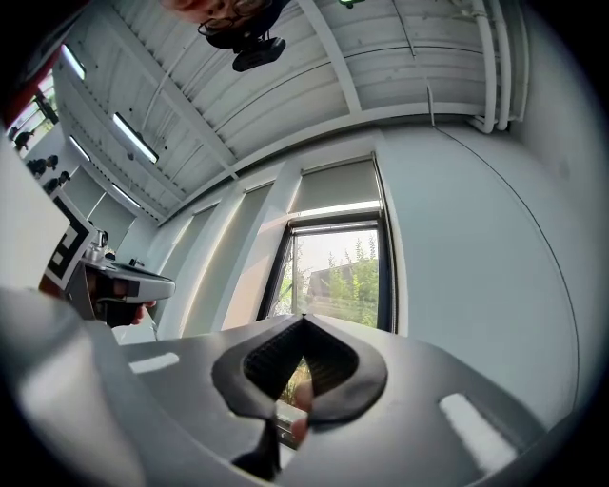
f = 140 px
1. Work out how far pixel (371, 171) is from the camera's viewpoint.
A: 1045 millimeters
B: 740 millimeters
A: 1045 millimeters
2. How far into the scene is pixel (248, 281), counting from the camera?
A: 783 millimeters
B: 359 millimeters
A: 783 millimeters
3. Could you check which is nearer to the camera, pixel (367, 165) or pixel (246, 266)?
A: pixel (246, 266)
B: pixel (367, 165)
A: pixel (246, 266)
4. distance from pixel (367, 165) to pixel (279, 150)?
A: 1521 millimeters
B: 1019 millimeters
B: 1019 millimeters
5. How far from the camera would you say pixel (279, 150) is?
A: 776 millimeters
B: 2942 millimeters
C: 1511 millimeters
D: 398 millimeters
C: 1511 millimeters
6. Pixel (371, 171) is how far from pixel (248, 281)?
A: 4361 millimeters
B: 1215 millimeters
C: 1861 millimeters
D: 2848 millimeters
B: 1215 millimeters
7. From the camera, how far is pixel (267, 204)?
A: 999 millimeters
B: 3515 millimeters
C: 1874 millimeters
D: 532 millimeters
A: 999 millimeters
